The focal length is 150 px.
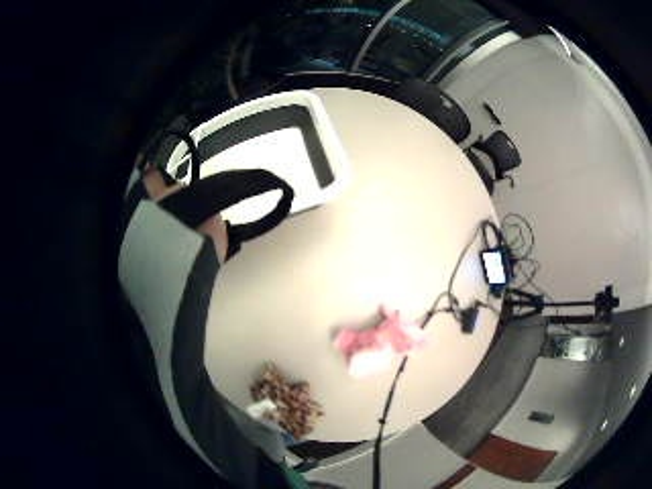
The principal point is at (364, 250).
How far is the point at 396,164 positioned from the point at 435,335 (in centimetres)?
48.2

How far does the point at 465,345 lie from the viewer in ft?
1.330

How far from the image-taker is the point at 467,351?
408 millimetres

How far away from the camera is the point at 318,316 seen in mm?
264

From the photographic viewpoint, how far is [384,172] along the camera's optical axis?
0.361 m

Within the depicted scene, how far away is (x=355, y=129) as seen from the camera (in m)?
0.348

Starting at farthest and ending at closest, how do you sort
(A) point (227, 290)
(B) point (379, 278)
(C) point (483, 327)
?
(C) point (483, 327), (B) point (379, 278), (A) point (227, 290)

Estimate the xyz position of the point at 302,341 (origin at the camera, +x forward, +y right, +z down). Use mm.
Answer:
(245, -114, 168)

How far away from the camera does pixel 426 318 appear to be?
352 millimetres

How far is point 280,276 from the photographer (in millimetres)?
247

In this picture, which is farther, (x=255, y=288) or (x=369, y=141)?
(x=369, y=141)

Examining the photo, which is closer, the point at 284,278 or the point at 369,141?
the point at 284,278

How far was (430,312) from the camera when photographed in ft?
1.175

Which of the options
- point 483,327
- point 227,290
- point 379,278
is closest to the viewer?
point 227,290

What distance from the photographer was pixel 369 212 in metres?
0.331

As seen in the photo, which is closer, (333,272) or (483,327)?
(333,272)

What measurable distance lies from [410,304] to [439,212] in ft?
0.886

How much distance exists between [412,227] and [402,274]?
11.9 cm

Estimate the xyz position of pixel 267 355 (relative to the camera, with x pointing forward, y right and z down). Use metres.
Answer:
(0.211, -0.175, 0.192)

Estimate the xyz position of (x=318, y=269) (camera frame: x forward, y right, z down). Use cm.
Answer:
(27.6, -8.4, 3.7)

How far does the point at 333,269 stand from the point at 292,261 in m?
0.076

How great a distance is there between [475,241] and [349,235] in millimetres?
460

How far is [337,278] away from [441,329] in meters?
0.327
